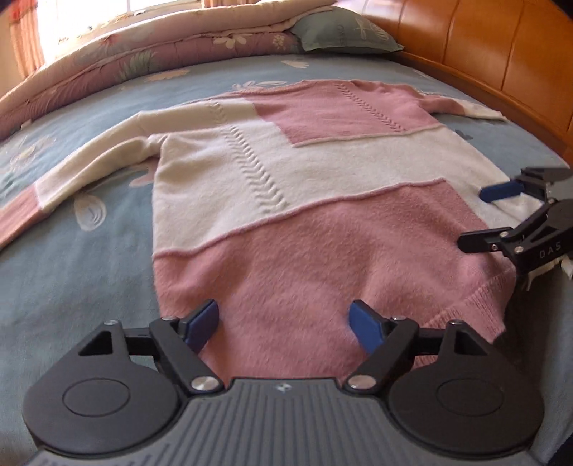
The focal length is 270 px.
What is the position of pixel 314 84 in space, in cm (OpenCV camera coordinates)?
(5.5, -28.5, 42.1)

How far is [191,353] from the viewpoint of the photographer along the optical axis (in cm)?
7.8

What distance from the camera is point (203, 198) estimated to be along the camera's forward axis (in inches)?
8.75

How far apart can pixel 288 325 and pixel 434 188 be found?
206 millimetres

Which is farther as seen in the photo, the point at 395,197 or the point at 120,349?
the point at 395,197

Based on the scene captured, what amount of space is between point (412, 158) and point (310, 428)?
12.19 inches

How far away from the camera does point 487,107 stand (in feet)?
1.835

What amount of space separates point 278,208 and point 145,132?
0.233m

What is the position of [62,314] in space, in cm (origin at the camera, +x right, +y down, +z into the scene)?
(-16.7, 5.5, 14.5)

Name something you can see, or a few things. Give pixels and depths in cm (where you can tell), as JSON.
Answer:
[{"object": "wooden headboard", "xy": [501, 54]}, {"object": "blue bedspread", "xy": [72, 269], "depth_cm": 17.1}]

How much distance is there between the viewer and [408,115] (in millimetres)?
361

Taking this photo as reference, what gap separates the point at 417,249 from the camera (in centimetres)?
18.6

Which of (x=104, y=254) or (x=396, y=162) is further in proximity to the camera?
(x=396, y=162)

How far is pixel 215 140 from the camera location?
29.4 centimetres

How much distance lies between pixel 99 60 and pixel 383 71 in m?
0.965

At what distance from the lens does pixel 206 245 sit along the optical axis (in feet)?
0.597

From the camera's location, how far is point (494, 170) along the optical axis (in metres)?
0.280

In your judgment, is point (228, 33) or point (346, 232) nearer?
point (346, 232)
